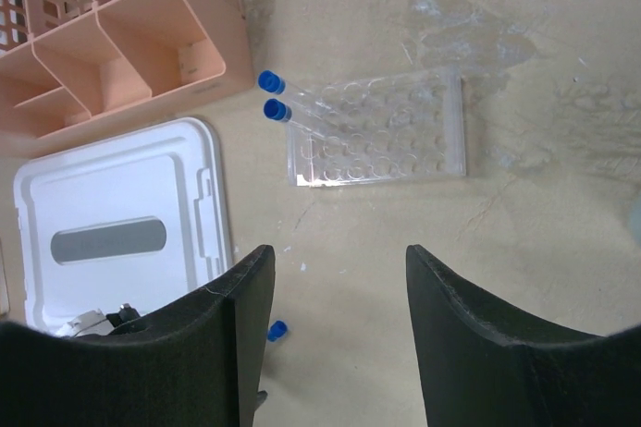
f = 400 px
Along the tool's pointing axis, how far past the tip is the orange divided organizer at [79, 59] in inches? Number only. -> 10.7
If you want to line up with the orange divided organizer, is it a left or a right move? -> left
